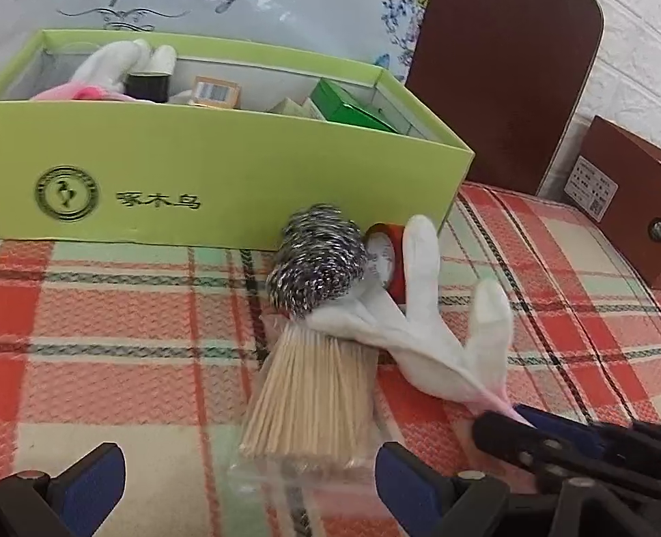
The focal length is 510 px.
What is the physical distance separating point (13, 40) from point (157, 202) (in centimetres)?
20.2

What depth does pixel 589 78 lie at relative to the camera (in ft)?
1.63

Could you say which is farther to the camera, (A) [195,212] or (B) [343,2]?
(B) [343,2]

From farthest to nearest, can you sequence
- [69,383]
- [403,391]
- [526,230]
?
[526,230]
[403,391]
[69,383]

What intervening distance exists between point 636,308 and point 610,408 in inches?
6.35

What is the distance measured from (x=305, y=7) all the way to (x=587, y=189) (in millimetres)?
372

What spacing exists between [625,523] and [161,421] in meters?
0.18

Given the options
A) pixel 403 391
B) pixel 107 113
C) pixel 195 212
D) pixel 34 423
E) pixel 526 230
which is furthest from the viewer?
pixel 526 230

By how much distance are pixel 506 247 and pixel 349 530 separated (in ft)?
0.94

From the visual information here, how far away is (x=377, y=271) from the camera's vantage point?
27.0 centimetres

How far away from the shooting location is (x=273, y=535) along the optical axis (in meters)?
0.17

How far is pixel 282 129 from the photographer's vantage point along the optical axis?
0.25 metres

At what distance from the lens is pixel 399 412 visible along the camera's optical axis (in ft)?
0.78

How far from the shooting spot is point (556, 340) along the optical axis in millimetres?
334

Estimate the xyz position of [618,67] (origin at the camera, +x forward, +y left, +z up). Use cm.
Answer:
(49.7, -34.6, 24.2)

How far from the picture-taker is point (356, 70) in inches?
15.69

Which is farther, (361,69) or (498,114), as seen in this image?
(498,114)

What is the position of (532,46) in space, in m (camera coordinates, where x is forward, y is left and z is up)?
(0.432, -0.201, 0.216)

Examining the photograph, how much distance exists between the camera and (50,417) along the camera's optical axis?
177 mm

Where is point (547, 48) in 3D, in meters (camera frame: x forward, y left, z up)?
(0.437, -0.219, 0.219)

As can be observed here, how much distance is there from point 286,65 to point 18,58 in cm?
20.3

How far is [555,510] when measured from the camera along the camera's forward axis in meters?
0.08
